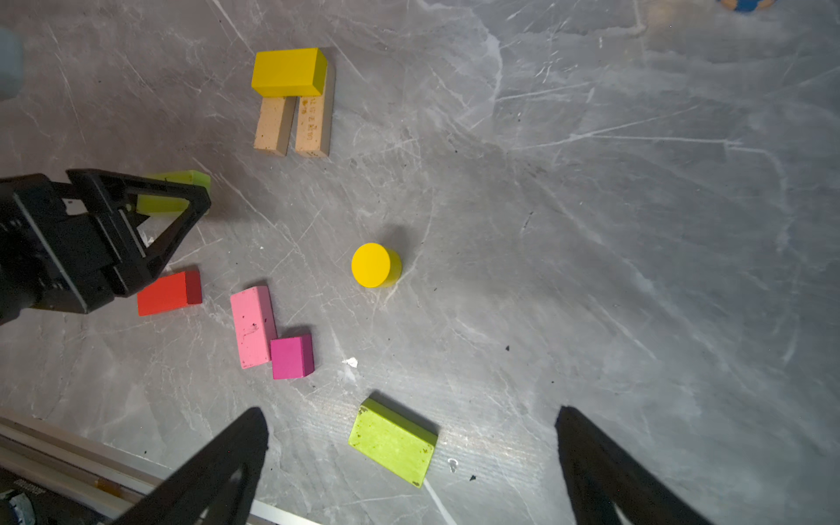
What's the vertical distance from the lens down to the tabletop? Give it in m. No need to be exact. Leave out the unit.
0.23

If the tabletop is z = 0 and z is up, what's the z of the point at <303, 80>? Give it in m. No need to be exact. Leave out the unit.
0.03

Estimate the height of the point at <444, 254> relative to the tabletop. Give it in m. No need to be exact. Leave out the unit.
0.00

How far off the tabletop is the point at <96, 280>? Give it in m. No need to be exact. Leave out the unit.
0.11

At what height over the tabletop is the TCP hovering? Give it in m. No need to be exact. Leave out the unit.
0.13

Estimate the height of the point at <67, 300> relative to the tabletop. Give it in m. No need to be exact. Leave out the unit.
0.12

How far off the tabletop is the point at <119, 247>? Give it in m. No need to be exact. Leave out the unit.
0.11

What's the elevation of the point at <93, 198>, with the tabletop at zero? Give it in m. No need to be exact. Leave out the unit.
0.12

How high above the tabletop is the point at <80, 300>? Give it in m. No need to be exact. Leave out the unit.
0.12

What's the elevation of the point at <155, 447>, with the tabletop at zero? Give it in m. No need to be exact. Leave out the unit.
0.00

